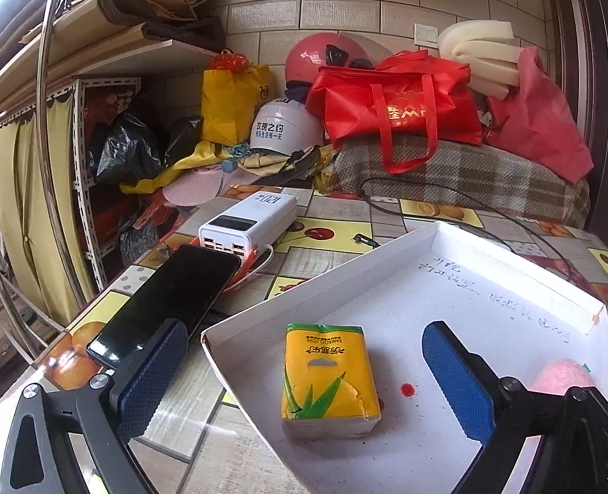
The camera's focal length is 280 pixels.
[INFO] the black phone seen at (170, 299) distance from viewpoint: 21.6 cm
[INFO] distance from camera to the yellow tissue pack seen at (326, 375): 14.6 cm
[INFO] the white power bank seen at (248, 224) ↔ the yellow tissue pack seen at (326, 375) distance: 20.5 cm
